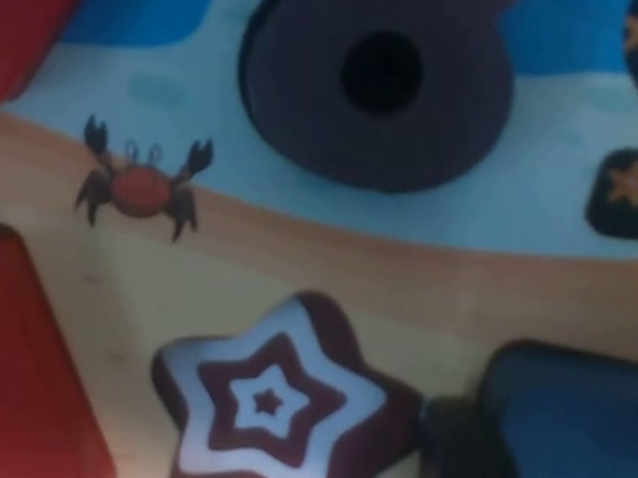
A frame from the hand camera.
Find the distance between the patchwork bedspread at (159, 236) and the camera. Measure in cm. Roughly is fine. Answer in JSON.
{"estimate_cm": null}
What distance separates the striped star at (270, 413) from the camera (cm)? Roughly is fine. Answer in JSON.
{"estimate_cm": 13}
